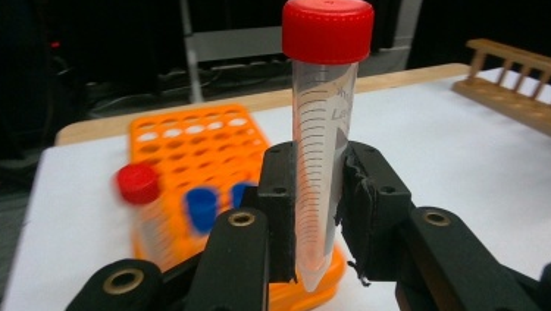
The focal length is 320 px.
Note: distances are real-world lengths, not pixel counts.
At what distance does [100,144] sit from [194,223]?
0.30 m

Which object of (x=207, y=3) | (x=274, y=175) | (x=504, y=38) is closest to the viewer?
(x=274, y=175)

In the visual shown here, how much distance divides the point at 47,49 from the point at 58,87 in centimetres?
15.3

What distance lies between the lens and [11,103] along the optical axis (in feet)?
3.85

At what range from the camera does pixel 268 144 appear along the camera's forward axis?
1.007 ft

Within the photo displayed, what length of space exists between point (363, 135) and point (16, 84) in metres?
1.29

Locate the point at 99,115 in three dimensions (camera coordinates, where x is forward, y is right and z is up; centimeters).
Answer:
(172.4, -93.4, 21.4)

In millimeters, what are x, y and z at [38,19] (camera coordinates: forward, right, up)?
(1123, -809, 466)

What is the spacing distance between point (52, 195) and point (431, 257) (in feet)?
1.17

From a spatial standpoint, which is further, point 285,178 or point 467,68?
point 467,68

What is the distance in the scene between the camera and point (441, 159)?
0.37m

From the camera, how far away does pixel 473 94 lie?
506mm

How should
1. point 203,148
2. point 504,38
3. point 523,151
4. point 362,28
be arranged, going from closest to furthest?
point 362,28 < point 203,148 < point 523,151 < point 504,38

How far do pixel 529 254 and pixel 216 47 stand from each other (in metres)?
1.69

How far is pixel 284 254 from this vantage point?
0.08 meters

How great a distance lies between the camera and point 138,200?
151 mm

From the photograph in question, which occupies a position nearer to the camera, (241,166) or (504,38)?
(241,166)

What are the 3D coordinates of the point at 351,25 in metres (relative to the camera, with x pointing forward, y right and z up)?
(0.062, 0.015, 0.026)

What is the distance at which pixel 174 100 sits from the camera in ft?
6.21

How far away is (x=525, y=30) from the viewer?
40.86 inches

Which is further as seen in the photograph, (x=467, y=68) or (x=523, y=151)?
(x=467, y=68)

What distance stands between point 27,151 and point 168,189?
1337 millimetres

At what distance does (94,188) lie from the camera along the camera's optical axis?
32.5 centimetres
